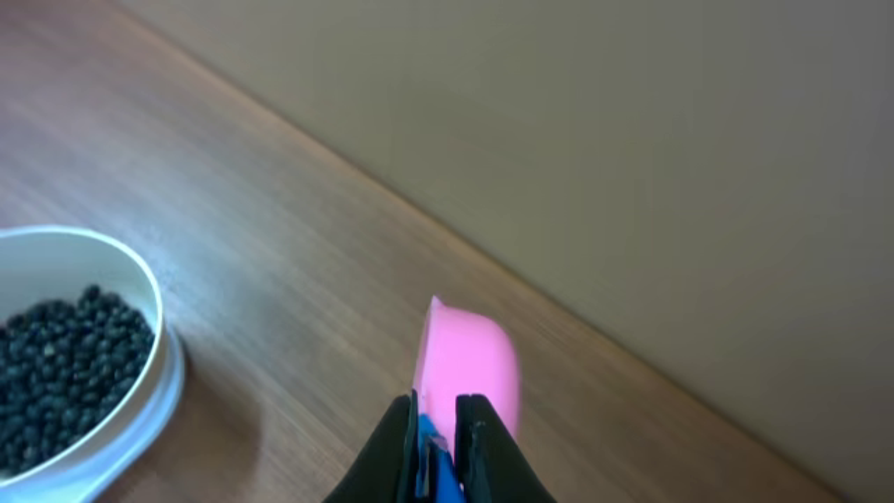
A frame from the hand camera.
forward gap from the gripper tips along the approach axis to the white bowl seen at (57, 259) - 21.7cm
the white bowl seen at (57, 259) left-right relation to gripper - left
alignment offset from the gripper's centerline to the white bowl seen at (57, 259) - 27.8cm left and 6.9cm down
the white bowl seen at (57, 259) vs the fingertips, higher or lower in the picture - higher
